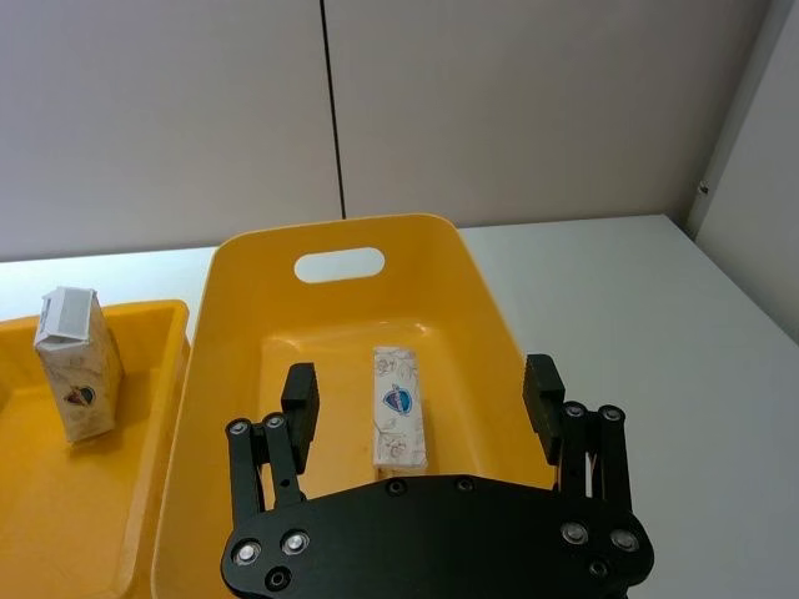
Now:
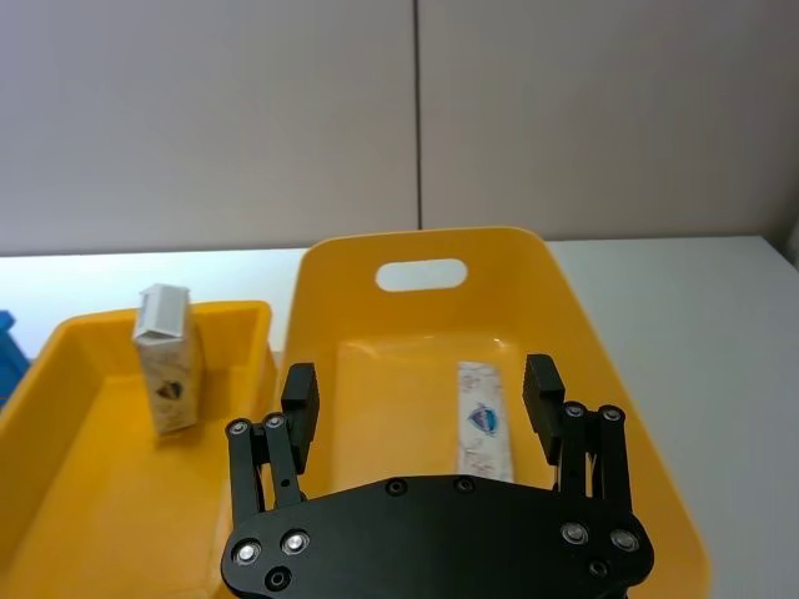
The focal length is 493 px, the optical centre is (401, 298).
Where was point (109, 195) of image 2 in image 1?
[9, 198]
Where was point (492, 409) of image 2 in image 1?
[406, 390]
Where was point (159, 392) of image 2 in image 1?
[67, 399]
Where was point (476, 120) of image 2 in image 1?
[390, 111]
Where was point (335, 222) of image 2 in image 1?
[257, 218]
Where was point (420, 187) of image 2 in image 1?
[340, 180]
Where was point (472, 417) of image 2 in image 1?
[386, 399]
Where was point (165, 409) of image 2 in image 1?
[76, 417]
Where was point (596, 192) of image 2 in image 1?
[511, 179]
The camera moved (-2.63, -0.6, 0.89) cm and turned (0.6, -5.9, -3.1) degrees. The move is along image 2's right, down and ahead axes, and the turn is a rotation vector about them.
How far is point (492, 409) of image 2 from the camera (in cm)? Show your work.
In image 1: (406, 390)
Lens distortion: small
Corrected for the turn = (406, 390) rotated by (-0.6, 5.9, 3.1) degrees = (452, 397)
Shift in x = 452 - 492 = -40 px
Pixels from centre = 452 - 401 = 51 px
Depth = (focal length × move right - pixels from centre × move ahead) / shift = (493 × (-2.63) - 51 × 0.89) / (-40) = (-1296.59 - 45.39) / (-40) = -1341.98 / (-40) = 33.5 cm
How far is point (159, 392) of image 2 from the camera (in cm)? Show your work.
In image 1: (67, 399)
Lens distortion: small
Corrected for the turn = (67, 399) rotated by (-0.6, 5.9, 3.1) degrees = (131, 382)
Shift in x = 131 - 159 = -28 px
Pixels from centre = 131 - 401 = -270 px
Depth = (focal length × move right - pixels from centre × move ahead) / shift = (493 × (-2.63) - (-270) × 0.89) / (-28) = (-1296.59 - (-240.3)) / (-28) = -1056.29 / (-28) = 37.7 cm
